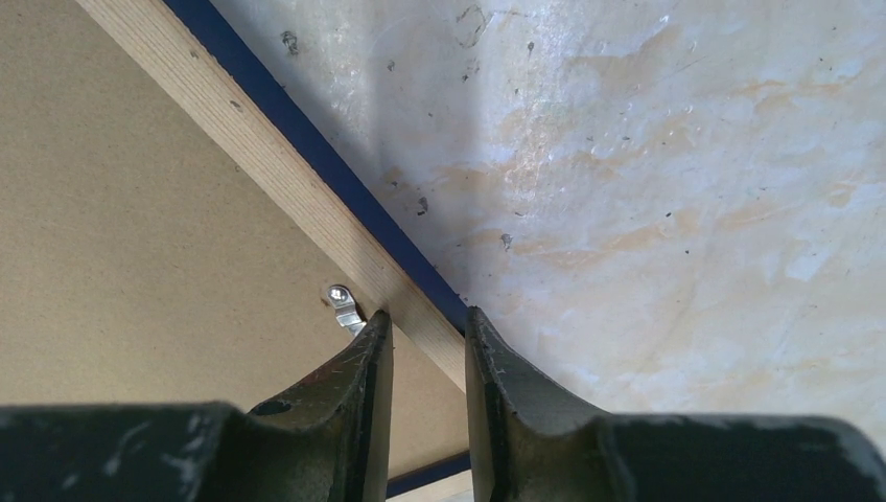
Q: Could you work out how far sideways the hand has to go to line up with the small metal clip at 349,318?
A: That's 1.1 in left.
